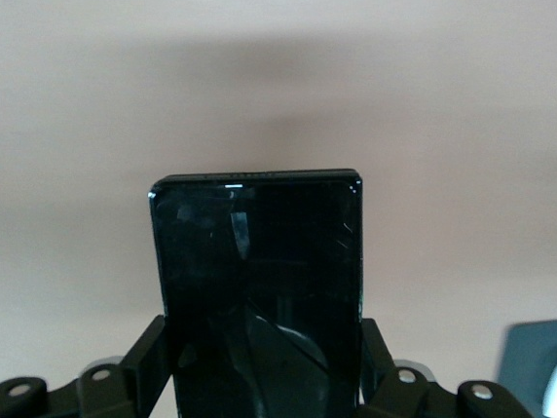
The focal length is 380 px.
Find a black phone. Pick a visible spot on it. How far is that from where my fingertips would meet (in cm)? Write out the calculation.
Where the fingertips would meet: at (265, 331), depth: about 16.4 cm
Black phone: at (259, 249), depth: about 12.5 cm
Forward = object depth - fingertip depth = 12.5 - 16.4 = -3.9 cm
Right of the fingertips: about 0.0 cm
Down from the fingertips: about -4.2 cm
Total distance = sqrt(forward^2 + right^2 + down^2) = sqrt((-3.9)^2 + 0.0^2 + (-4.2)^2) = 5.7 cm
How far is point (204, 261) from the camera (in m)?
0.127
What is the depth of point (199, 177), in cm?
12.4
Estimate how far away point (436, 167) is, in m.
0.315
